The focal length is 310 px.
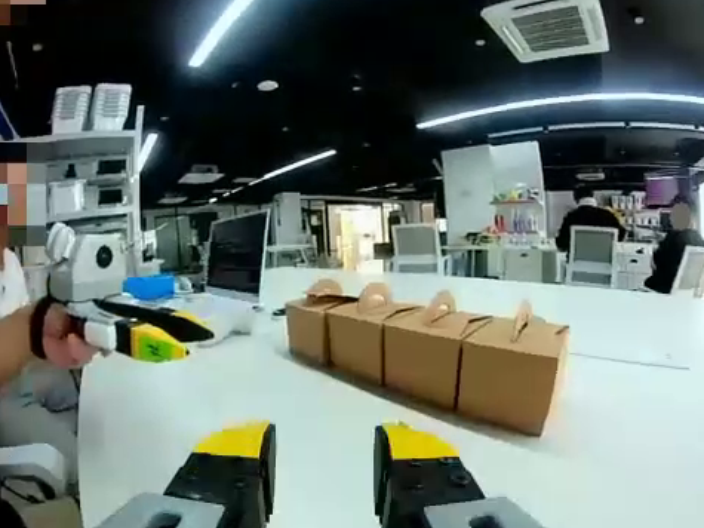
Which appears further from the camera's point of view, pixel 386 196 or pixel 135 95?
pixel 386 196

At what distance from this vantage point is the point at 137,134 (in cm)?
165.1

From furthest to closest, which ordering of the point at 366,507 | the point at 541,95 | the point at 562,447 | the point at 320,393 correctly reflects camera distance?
the point at 541,95
the point at 320,393
the point at 562,447
the point at 366,507

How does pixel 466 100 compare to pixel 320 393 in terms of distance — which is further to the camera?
pixel 466 100

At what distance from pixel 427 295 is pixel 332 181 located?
467.3 cm

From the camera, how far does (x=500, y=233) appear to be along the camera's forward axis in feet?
11.371

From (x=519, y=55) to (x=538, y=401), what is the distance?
2858 millimetres

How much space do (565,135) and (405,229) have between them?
3.634 metres

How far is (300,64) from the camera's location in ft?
8.566

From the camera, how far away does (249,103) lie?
10.794ft

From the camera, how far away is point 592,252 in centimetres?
203.2

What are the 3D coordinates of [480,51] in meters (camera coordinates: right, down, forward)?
(1.234, -1.967, 2.219)

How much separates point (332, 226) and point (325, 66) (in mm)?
2955

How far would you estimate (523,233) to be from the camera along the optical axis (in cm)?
337.9

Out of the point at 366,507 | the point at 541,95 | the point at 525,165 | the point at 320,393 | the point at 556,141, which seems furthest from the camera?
the point at 556,141

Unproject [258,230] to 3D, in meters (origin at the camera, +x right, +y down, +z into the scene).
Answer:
(-0.247, -0.090, 0.802)

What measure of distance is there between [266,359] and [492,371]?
1.111 feet

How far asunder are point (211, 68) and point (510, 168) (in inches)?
147.71

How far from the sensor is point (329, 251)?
5324 mm

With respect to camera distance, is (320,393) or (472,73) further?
(472,73)

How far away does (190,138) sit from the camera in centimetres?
395.0

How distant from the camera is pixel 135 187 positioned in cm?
172.4

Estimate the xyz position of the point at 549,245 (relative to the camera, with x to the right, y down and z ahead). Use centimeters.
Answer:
(224.0, -23.3, 303.3)
